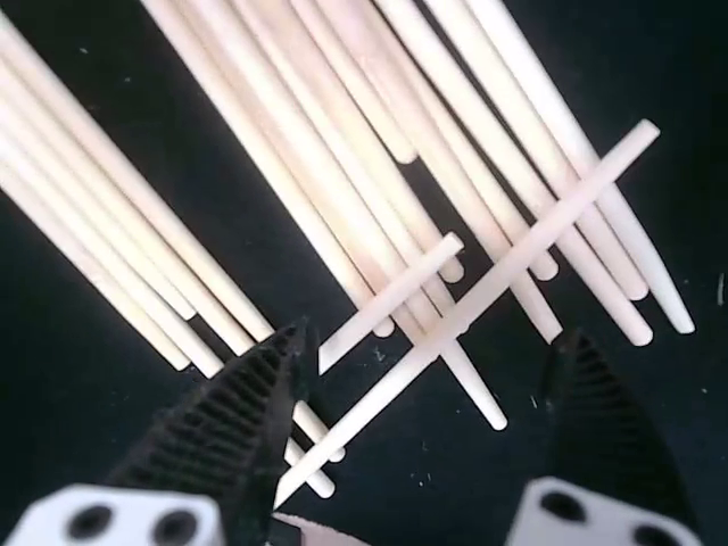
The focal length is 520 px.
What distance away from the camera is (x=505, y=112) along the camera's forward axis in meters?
0.112

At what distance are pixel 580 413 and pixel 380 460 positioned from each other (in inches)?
3.38

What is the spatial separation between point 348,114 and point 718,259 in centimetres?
9.7

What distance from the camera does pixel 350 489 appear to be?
0.169 metres

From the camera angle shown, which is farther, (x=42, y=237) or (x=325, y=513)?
(x=325, y=513)

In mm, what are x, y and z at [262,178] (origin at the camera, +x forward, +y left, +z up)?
(122, 23, 21)

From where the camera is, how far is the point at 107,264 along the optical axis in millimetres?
130

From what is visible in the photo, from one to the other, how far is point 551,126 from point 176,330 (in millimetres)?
106

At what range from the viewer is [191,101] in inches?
4.48

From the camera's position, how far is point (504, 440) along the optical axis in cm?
15.7

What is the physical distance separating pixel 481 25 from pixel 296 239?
63mm

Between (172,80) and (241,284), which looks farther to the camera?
(241,284)

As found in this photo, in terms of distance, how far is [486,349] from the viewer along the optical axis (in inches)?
5.58

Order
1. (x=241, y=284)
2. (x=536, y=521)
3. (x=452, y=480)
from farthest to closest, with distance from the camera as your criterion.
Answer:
(x=452, y=480)
(x=241, y=284)
(x=536, y=521)

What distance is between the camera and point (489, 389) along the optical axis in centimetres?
14.9

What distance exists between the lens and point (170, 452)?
87mm

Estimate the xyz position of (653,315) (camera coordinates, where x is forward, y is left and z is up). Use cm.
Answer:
(13.6, -7.7, -1.3)

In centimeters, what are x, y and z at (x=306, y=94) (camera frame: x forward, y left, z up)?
(11.2, 1.1, 3.7)

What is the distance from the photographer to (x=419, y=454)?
0.162 m

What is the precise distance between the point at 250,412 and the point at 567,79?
3.66 inches

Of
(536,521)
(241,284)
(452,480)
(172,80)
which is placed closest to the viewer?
(536,521)

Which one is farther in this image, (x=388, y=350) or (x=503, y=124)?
(x=388, y=350)
